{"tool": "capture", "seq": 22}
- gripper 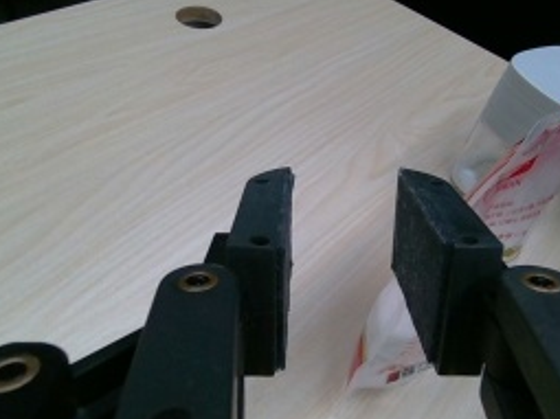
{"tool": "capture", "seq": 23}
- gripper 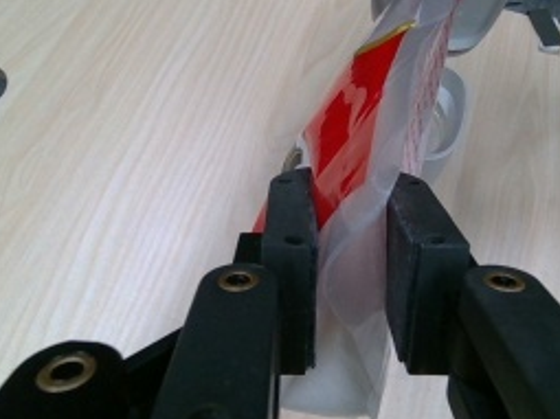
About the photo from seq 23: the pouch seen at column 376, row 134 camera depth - 10.4 cm
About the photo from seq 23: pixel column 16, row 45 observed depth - 43.9 cm
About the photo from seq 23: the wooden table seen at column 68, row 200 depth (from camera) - 37.4 cm
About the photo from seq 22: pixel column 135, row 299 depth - 29.4 cm
